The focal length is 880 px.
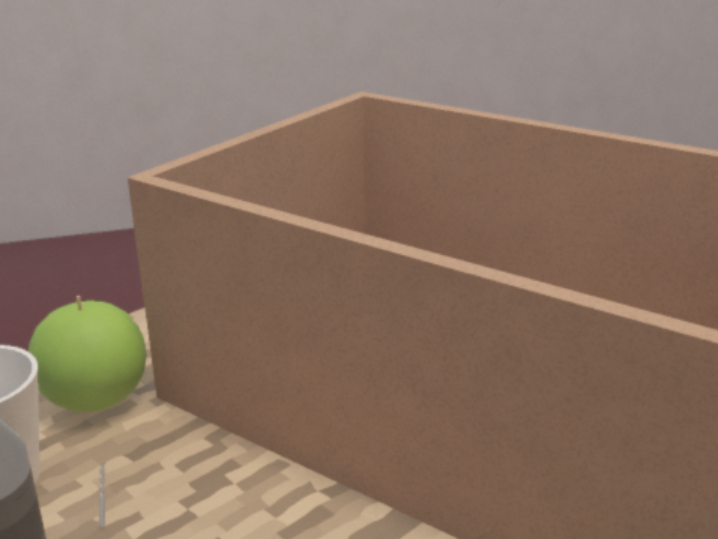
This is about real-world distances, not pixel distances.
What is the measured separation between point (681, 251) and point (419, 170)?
8.60 inches

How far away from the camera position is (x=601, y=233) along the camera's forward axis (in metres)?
0.663

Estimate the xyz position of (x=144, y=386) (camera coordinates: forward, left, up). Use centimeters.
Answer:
(65.6, 16.0, -8.8)

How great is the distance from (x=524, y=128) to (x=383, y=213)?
160mm

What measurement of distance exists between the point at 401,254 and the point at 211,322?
0.170 meters

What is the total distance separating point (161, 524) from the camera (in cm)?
52.0

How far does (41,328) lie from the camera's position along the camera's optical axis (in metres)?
0.602

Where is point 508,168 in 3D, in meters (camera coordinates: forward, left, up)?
(0.689, -0.116, 0.078)

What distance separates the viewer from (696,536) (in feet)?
1.360

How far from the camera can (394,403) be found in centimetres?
50.0

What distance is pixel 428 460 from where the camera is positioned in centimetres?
50.0

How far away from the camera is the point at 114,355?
1.950 feet

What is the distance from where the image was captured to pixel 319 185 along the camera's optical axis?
28.51 inches

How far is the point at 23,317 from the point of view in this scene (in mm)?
2737

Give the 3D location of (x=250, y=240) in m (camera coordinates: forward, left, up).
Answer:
(0.522, 0.064, 0.017)

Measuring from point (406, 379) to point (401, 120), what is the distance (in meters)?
0.305

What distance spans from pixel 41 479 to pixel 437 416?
0.263 metres
